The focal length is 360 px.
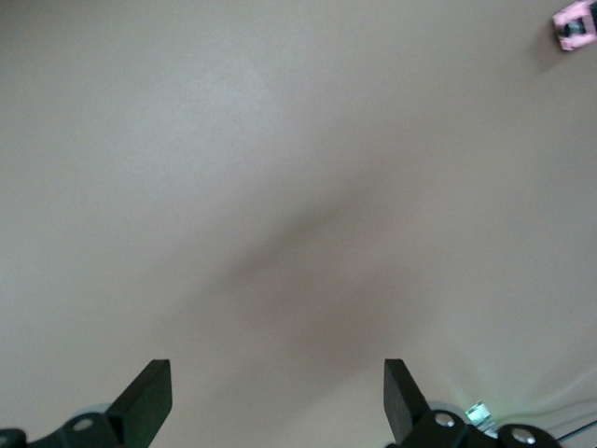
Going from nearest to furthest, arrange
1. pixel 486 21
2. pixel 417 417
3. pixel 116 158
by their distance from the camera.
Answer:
pixel 417 417 → pixel 116 158 → pixel 486 21

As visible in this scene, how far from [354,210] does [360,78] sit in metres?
0.18

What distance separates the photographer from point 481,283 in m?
0.57

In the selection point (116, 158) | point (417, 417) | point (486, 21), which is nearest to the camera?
point (417, 417)

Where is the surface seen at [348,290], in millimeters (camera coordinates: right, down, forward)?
(70, 93, 540)

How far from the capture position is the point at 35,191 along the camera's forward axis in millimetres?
448

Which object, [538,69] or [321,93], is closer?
[321,93]

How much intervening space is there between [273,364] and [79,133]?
41.2 cm

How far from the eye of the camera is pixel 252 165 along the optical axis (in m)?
0.48

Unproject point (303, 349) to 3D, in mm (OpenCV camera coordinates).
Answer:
(3, 185, 550)

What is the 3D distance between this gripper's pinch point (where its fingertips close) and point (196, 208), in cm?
35.4

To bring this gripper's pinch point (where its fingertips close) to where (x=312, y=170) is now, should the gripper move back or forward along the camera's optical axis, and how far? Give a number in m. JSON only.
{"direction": "forward", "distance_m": 0.329}

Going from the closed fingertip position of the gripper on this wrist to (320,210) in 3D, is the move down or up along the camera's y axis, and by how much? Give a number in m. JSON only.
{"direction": "up", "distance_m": 0.087}

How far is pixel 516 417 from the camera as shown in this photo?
0.64m

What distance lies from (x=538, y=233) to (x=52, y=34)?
2.358ft

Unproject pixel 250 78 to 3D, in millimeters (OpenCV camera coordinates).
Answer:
(-65, -189, 456)

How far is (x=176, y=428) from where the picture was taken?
548mm

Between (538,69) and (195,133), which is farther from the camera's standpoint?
(538,69)

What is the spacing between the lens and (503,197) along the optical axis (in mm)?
544

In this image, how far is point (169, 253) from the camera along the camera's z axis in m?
0.49

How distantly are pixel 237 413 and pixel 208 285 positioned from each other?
21.7 cm

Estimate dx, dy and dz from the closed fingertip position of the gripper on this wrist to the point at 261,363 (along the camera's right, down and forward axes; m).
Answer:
(-0.050, 0.142, 0.381)

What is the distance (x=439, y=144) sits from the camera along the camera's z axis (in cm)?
51.2

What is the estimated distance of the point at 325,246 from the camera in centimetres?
52.0

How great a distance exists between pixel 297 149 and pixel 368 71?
14.0cm

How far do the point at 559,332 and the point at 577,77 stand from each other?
41.2cm

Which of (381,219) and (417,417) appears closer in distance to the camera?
(417,417)
